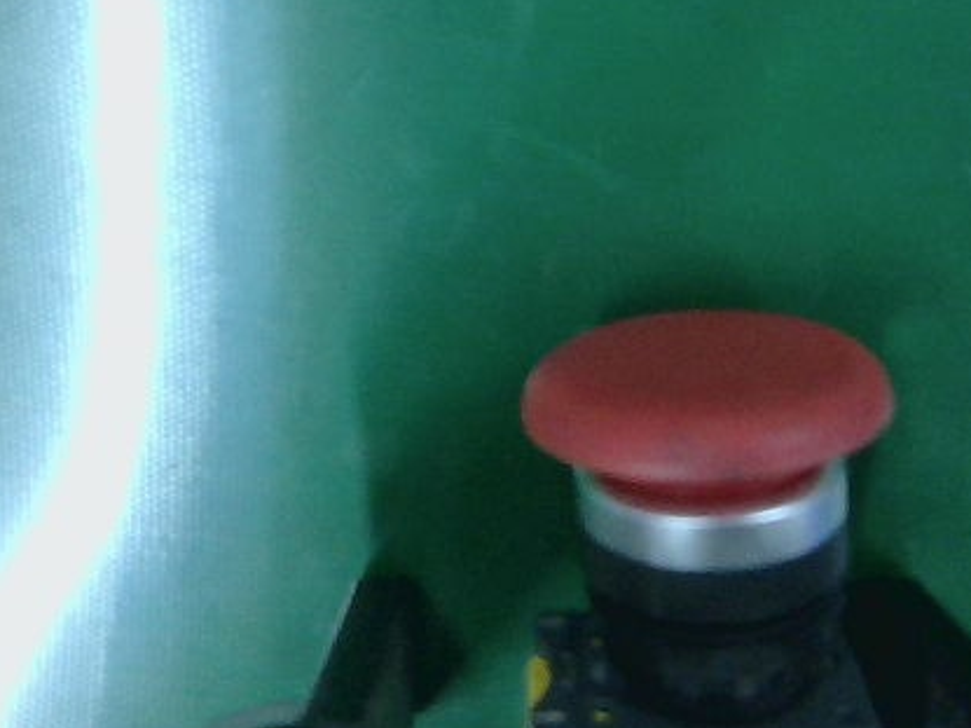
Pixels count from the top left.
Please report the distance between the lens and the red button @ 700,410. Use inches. 4.2 in.
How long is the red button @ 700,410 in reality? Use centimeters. 3.8 cm.
